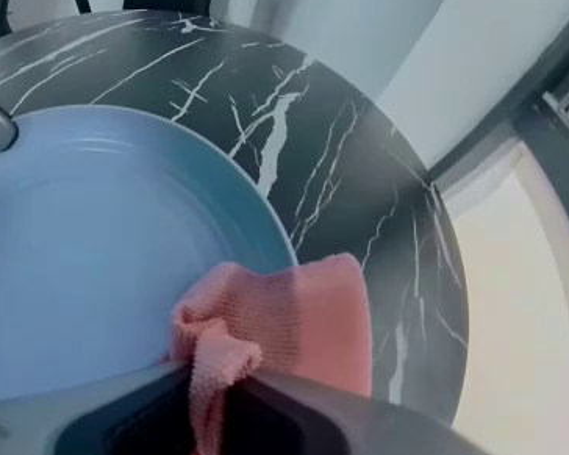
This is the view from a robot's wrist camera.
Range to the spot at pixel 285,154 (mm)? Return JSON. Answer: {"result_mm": 211}
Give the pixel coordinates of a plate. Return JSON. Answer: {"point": [55, 263]}
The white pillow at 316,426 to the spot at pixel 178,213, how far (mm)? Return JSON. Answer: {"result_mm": null}
